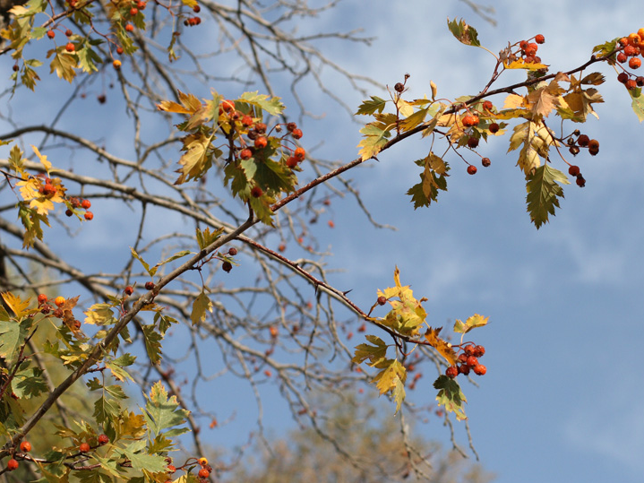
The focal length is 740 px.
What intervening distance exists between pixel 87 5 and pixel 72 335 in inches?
63.0

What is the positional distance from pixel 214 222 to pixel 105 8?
1176 millimetres

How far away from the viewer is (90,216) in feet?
8.60

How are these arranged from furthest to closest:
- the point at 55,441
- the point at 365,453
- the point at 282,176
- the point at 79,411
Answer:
1. the point at 365,453
2. the point at 55,441
3. the point at 79,411
4. the point at 282,176

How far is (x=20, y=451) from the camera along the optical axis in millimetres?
1959

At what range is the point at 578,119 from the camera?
6.11 ft

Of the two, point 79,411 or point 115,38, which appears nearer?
point 115,38

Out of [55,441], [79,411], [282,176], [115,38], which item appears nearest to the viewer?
[282,176]

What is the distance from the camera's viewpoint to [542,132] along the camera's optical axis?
1.92m

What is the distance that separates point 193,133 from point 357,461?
2960mm

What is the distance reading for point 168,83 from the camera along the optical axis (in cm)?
510

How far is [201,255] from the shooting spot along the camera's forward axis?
1843 mm

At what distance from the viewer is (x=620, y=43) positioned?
1.89 m

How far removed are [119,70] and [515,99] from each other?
258cm

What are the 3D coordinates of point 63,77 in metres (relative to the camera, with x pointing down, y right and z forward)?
(-0.65, -1.03, 2.90)

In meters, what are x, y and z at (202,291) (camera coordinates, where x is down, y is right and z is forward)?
(0.13, -0.31, 1.92)

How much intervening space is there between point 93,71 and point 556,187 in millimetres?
1914

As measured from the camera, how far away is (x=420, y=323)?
72.8 inches

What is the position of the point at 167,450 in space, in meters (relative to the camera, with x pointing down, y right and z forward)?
(0.53, -0.39, 1.86)

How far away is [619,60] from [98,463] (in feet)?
5.48

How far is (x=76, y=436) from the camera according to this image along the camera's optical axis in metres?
1.94

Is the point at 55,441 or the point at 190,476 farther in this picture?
the point at 55,441

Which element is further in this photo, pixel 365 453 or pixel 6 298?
pixel 365 453
